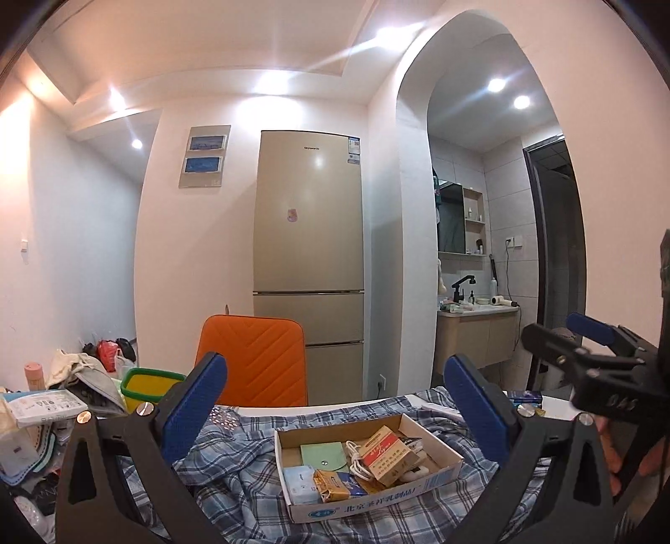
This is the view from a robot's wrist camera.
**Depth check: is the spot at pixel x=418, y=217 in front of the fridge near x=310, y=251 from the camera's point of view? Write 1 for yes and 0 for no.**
0

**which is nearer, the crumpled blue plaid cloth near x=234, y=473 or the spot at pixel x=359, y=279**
The crumpled blue plaid cloth near x=234, y=473.

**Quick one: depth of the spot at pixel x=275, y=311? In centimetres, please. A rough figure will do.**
114 centimetres.

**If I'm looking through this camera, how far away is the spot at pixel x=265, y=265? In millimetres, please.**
1127 millimetres.

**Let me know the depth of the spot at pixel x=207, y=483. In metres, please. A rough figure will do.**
0.22 metres.

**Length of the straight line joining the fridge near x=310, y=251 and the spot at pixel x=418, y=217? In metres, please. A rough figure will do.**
0.67 metres.

